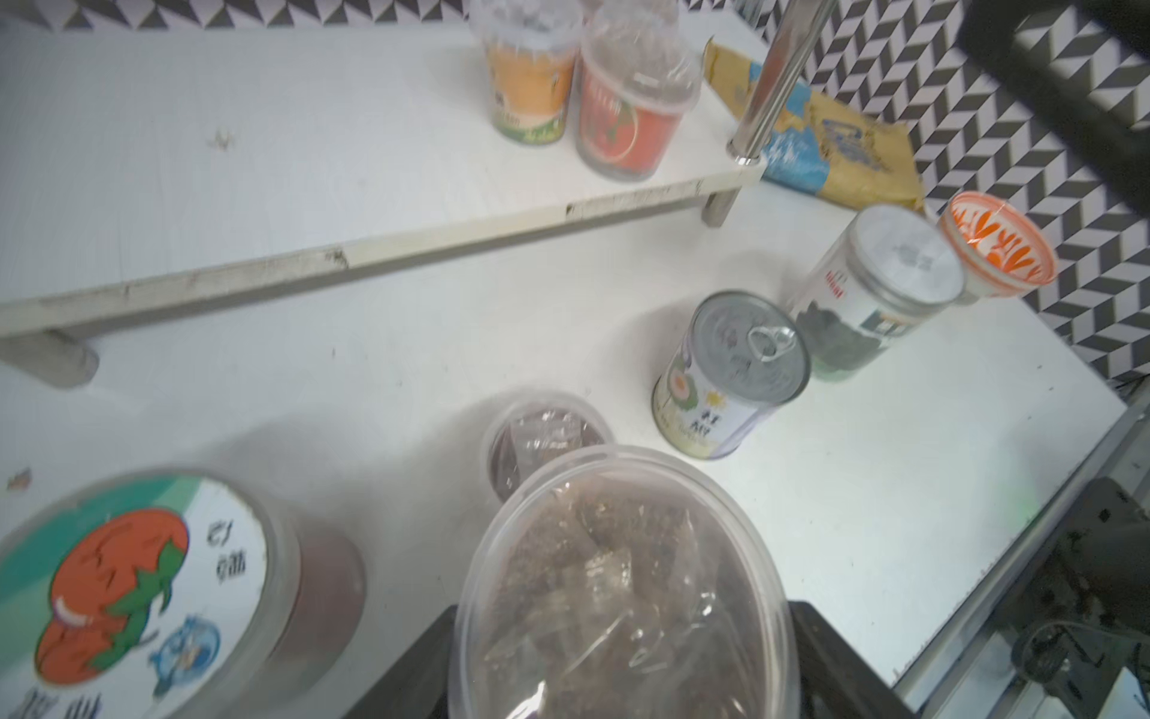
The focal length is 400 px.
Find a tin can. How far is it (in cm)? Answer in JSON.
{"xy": [737, 372], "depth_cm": 22.4}
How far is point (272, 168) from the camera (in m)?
0.245
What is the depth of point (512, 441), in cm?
20.1
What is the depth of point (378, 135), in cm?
27.8
